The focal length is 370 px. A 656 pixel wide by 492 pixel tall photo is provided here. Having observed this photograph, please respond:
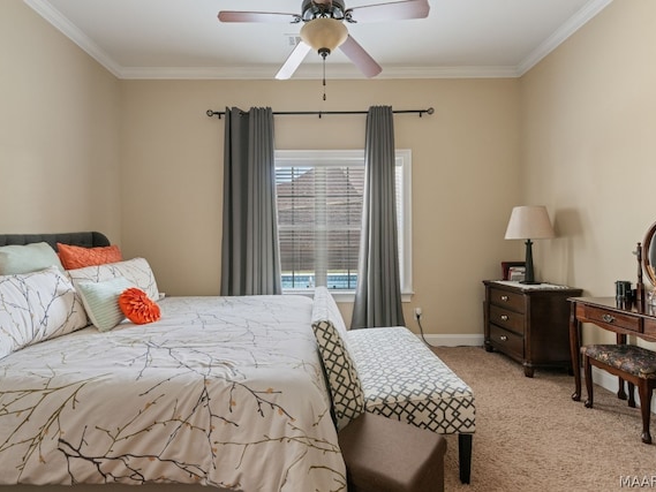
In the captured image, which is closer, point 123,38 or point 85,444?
point 85,444

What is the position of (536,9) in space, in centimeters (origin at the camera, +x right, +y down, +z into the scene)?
(164, -186, 291)

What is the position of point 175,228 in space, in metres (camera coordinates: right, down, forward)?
(-1.61, -0.18, 3.89)

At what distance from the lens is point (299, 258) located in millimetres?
3988

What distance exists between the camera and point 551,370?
10.5ft

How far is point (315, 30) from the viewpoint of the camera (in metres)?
2.05

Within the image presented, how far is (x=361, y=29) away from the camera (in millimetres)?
3135

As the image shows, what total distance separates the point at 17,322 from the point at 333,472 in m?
1.54

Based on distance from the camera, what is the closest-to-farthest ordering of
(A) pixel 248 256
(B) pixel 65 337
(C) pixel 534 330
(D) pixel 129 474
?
(D) pixel 129 474 → (B) pixel 65 337 → (C) pixel 534 330 → (A) pixel 248 256

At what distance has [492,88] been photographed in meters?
3.92

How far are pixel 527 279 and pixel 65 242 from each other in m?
3.92

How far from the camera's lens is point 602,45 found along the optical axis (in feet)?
9.23

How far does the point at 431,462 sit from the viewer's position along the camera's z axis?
52.4 inches

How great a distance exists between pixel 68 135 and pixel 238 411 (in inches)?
117

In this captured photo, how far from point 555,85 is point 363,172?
1.91 meters

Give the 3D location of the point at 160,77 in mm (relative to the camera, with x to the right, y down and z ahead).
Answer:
(-1746, -1757, 3841)

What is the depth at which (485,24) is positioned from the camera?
3084 mm

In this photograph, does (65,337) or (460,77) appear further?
(460,77)

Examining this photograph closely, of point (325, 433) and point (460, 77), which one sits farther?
point (460, 77)

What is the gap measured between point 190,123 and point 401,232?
2.51 meters

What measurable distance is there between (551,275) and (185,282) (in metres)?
3.63

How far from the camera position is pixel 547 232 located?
3193 millimetres

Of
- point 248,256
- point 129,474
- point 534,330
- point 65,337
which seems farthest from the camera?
point 248,256
